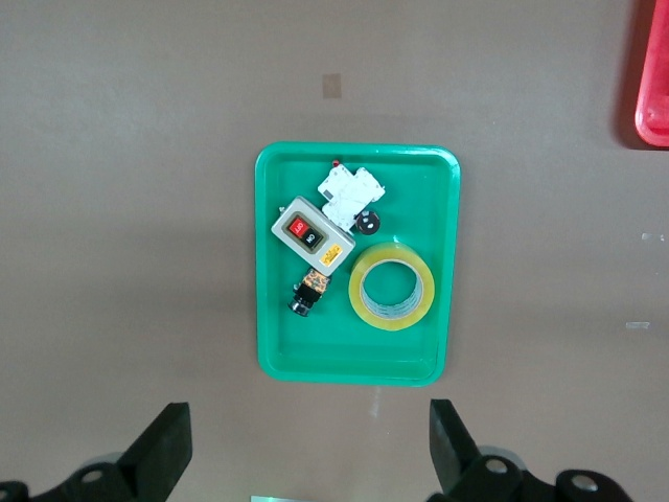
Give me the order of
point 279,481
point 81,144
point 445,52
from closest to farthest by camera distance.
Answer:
point 445,52 < point 81,144 < point 279,481

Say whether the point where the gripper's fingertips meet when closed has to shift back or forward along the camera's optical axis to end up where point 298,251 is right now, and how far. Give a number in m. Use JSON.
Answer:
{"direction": "forward", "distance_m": 0.350}

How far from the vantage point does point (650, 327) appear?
56.9cm

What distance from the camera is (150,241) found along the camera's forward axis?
0.579 metres

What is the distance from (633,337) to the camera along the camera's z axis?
57.3cm

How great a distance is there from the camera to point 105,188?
565 mm

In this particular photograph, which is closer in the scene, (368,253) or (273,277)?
(368,253)

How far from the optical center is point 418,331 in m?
0.585

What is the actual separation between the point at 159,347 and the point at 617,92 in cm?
72.1

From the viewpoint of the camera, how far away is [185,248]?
57.8 cm

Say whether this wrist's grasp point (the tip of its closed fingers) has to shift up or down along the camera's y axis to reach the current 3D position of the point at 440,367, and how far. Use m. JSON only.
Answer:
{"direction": "down", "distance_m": 0.097}

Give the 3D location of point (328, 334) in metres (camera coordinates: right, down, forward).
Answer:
(-0.013, 0.115, 0.592)

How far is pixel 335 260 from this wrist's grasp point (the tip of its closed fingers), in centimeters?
35.9

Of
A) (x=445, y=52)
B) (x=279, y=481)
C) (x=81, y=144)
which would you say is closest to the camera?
(x=445, y=52)

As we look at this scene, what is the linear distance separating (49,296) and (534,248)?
0.710m

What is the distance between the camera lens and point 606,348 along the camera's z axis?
579 mm

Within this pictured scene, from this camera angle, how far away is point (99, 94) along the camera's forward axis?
0.539 metres

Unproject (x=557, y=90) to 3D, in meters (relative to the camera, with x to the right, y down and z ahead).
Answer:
(0.279, -0.209, 0.509)

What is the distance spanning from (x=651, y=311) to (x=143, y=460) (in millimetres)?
670

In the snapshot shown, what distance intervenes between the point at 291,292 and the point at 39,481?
55.2cm

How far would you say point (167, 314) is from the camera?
60.1 centimetres

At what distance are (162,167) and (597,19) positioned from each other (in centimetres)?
58.6

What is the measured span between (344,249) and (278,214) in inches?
4.17

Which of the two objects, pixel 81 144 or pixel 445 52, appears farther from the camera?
pixel 81 144

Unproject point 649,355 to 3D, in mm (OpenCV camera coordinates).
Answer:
(448, 143, 577)

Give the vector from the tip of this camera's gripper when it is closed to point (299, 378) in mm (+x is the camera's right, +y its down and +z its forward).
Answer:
(-45, 114, 418)
